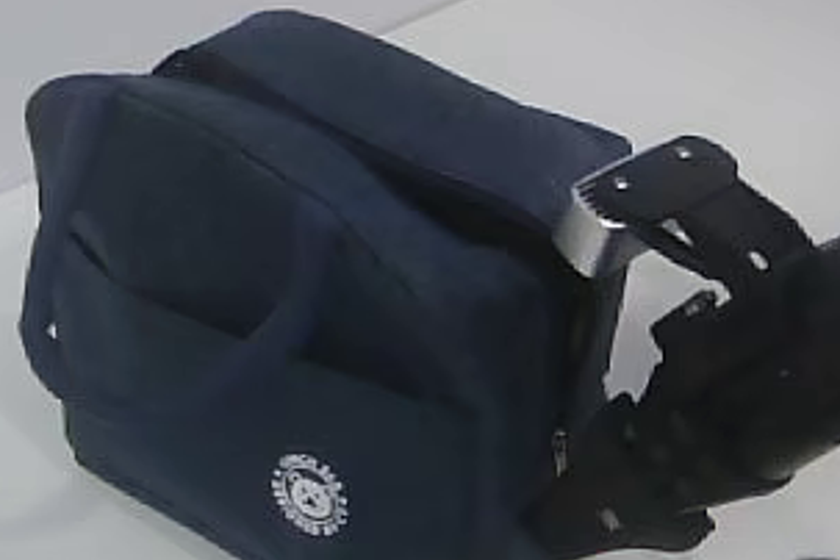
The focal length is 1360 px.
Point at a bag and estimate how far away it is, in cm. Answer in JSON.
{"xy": [309, 328], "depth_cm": 44.5}
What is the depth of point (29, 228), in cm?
71.7
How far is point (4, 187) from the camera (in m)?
0.737
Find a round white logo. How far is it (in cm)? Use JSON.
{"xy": [309, 494], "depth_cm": 48.8}
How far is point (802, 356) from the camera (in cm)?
43.5
